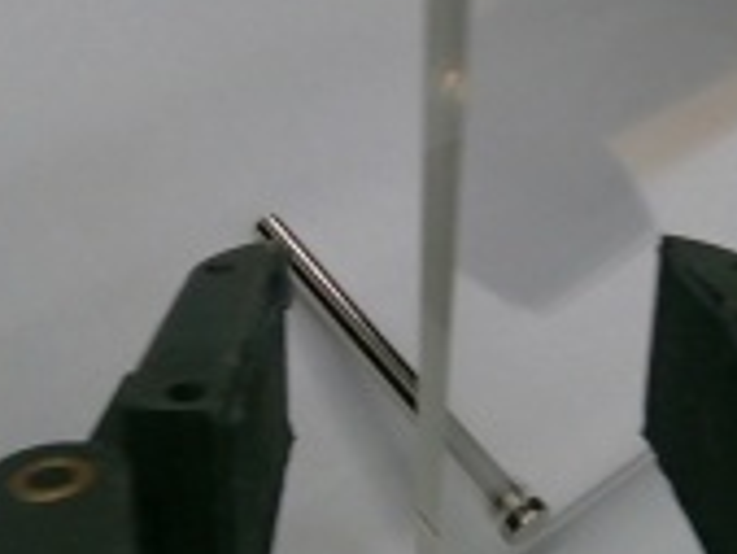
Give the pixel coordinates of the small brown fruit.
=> This photo doesn't show any small brown fruit.
